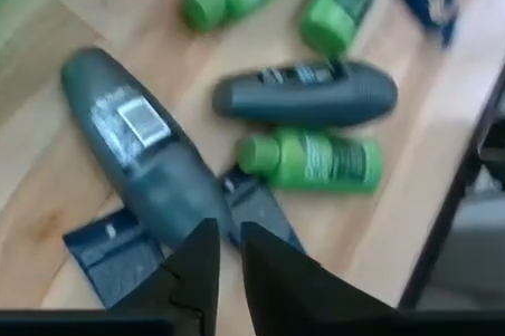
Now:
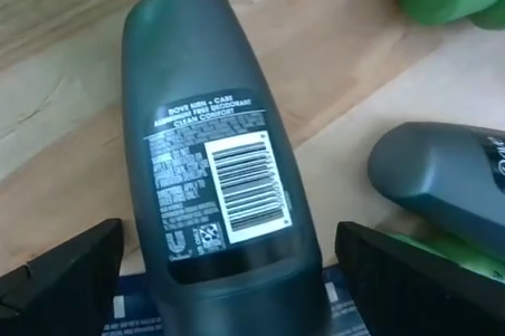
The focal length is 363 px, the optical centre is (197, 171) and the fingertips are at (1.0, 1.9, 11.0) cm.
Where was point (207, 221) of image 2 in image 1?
[131, 141]
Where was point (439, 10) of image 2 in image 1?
[204, 23]
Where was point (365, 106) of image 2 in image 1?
[199, 79]
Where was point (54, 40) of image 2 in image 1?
[28, 97]
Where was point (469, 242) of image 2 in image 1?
[283, 122]
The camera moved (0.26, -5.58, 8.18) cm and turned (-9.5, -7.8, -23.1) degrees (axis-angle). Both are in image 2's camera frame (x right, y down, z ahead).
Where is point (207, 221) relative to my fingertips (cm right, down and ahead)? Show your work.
Match in image 1: (131, 141)
Lens distortion: small
Corrected for the turn = (131, 141) rotated by (9.5, 7.8, 23.1) degrees = (208, 67)
Disparity in y = 67 - 221 = -154 px
Pixels from centre = 67 - 171 = -104 px
Depth = (focal length * move down - pixels from centre * move ahead) / disparity = (363 * (-5.58) - (-104) * 8.18) / (-154) = (-2025.54 - (-850.72)) / (-154) = -1174.82 / (-154) = 7.6 cm
Right of the camera = (x - centre x) * depth / focal length = (207 - 197) * 7.6 / 363 = 0.2 cm
Down from the camera = (y - centre y) * depth / focal length = (221 - 171) * 7.6 / 363 = 1.0 cm
Offset = (right, down, depth) - fingertips = (0.2, 1.0, 7.6) - (1.0, 1.9, 11.0) = (-0.8, -0.9, -3.4) cm
Between the fingers? no
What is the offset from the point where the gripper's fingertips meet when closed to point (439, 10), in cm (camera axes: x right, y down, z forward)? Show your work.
Match in image 1: (204, 23)
Lens distortion: small
Corrected for the turn = (204, 23) rotated by (9.5, 7.8, 23.1) degrees = (333, -29)
Disparity in x = 333 - 439 = -106 px
Pixels from centre = 333 - 197 = 136 px
Depth = (focal length * move right - pixels from centre * move ahead) / disparity = (363 * 0.26 - 136 * 8.18) / (-106) = (94.38 - 1112.48) / (-106) = -1018.1 / (-106) = 9.6 cm
Right of the camera = (x - centre x) * depth / focal length = (439 - 197) * 9.6 / 363 = 6.4 cm
Down from the camera = (y - centre y) * depth / focal length = (10 - 171) * 9.6 / 363 = -4.3 cm
Offset = (right, down, depth) - fingertips = (6.4, -4.3, 9.6) - (1.0, 1.9, 11.0) = (5.4, -6.2, -1.4) cm
Between the fingers? no
